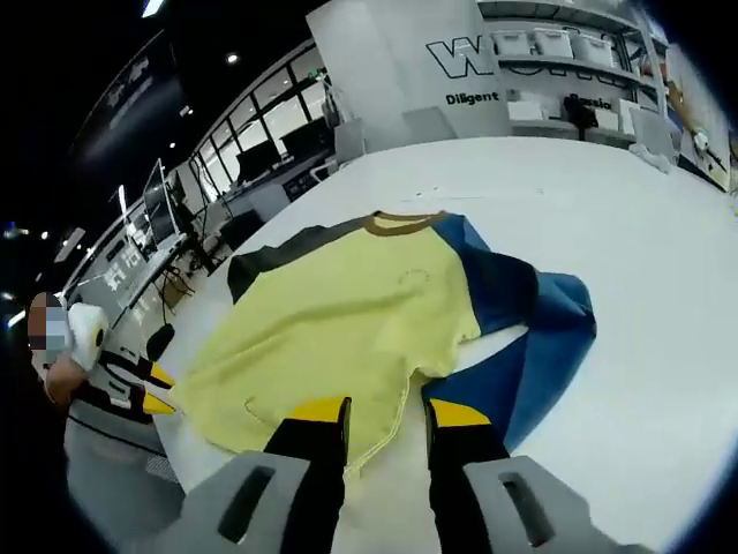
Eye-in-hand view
depth reading for point column 454, row 364 ... 18 cm.
farther object (the blue sleeve at column 542, row 346 | the collar at column 404, row 221) ... The collar.
point column 339, row 161 camera distance ... 197 cm.
distance from camera to point column 475, row 218 ... 33 cm.
Euclidean point column 246, row 194–the blue sleeve at column 542, row 346 ... 265 cm.
